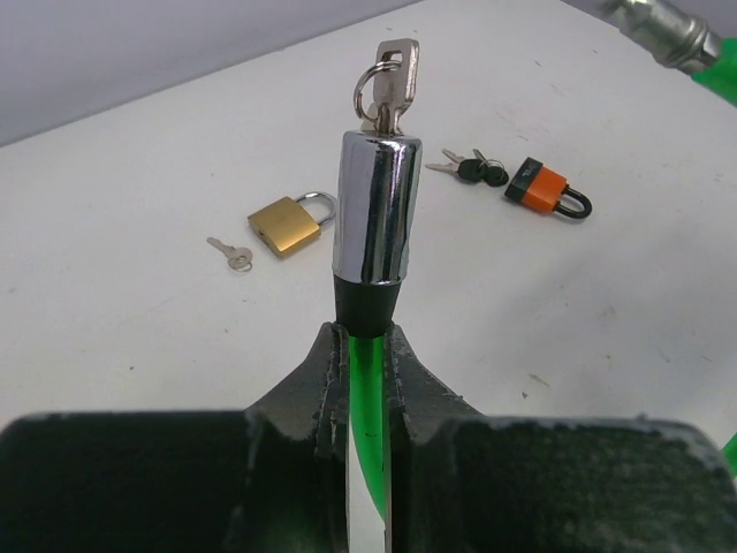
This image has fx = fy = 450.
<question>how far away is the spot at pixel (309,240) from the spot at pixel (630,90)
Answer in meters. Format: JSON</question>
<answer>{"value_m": 0.425}</answer>
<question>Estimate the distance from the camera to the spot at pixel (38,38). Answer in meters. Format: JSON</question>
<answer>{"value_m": 0.410}</answer>
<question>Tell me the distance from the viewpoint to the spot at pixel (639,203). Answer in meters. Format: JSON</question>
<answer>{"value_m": 0.410}</answer>
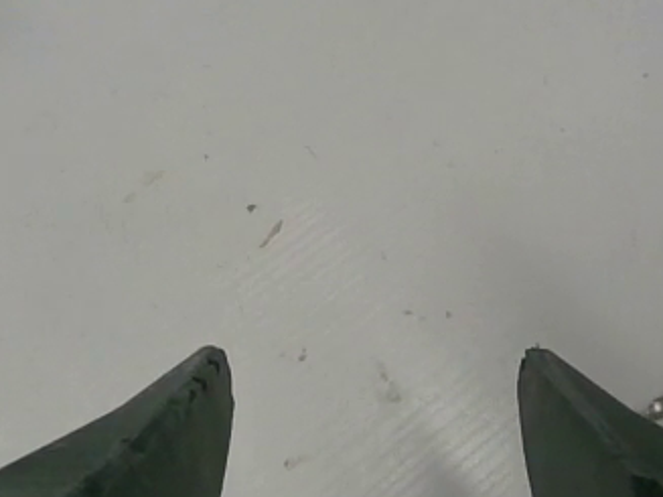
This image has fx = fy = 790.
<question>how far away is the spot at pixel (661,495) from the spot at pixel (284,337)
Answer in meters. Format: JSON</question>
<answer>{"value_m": 0.261}</answer>
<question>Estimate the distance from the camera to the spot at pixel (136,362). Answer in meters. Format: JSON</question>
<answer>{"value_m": 0.346}</answer>
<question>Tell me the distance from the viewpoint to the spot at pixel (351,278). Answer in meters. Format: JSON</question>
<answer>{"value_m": 0.333}</answer>
